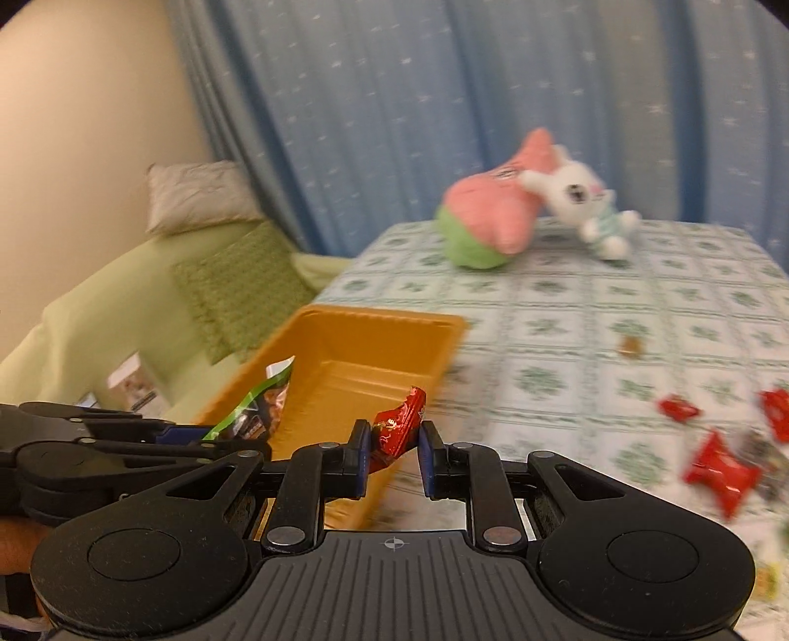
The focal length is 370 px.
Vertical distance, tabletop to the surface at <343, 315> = 0.063 meters
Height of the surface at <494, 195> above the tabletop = 0.114 meters
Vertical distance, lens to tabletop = 0.272 meters
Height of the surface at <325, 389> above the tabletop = 0.000 meters
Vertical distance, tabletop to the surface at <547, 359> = 0.000 meters
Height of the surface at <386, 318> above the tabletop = 0.063 meters
